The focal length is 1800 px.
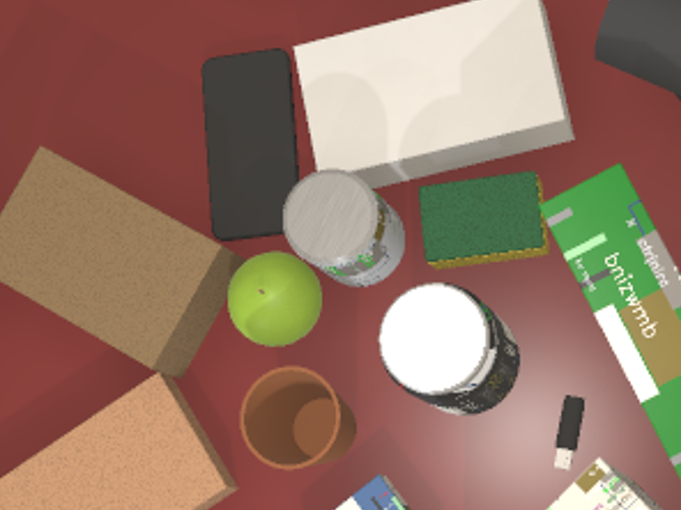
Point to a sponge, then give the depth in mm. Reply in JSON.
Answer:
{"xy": [484, 219], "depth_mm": 1396}

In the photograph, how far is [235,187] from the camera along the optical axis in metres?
1.482

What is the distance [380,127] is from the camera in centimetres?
140.0

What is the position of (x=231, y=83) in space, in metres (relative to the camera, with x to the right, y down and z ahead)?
(-0.090, -0.142, 1.499)

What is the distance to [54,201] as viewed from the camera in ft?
4.747

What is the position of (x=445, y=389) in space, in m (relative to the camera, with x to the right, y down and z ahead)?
(0.074, 0.095, 1.273)

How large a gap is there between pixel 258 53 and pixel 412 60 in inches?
6.18

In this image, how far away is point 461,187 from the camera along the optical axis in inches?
55.31

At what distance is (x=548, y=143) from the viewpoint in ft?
4.680

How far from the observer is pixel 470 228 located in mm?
1397

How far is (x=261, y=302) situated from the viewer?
139.6 centimetres

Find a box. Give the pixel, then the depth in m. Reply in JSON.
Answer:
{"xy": [435, 90], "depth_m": 1.395}

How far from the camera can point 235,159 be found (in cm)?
148.7
